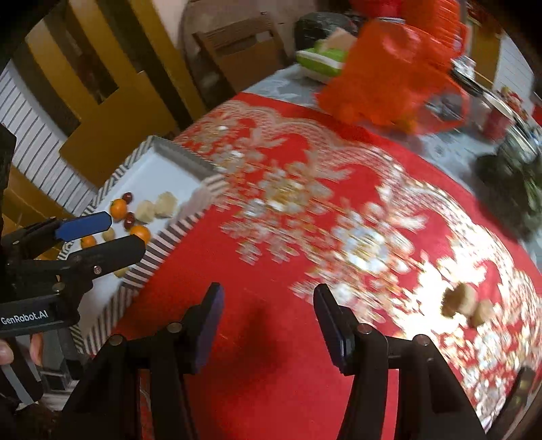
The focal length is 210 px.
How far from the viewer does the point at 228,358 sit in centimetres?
17.0

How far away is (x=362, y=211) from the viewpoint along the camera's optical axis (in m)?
0.21

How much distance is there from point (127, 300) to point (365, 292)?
0.27m

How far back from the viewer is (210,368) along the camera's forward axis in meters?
0.17

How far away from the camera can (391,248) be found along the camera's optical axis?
182mm

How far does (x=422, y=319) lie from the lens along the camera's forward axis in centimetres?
14.4

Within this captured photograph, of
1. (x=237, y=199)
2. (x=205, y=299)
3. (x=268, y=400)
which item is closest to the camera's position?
(x=205, y=299)

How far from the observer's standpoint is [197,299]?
0.20m

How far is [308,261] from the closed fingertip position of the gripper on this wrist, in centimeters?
7.9

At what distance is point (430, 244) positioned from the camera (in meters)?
0.17

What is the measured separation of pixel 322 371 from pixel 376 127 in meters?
0.33

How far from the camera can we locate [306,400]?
0.14 metres

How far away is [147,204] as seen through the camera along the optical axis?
0.25m

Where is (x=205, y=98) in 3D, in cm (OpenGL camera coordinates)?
(-26.6, 58.2, -72.9)

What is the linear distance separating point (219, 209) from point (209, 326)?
180mm

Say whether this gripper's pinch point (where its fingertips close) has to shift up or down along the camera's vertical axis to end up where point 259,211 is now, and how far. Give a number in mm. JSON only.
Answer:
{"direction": "up", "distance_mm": 61}

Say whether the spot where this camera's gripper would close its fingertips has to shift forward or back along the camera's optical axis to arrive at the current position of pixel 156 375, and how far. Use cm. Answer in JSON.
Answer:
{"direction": "back", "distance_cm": 8.0}

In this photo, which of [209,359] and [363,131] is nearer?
[209,359]

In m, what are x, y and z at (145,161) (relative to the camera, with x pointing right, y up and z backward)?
(-0.238, 0.141, -0.340)

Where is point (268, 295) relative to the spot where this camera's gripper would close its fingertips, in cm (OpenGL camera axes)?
(0.0, -2.3, -6.1)

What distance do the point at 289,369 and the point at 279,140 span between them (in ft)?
0.94

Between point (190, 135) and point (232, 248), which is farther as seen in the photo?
point (190, 135)

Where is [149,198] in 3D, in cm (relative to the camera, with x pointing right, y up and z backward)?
(-18.7, 5.6, -28.9)

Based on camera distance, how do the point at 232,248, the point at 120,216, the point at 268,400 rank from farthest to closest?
the point at 120,216
the point at 232,248
the point at 268,400

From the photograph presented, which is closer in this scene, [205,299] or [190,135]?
[205,299]

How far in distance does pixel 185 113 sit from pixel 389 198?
82.8 cm

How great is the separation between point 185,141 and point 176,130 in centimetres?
41.7
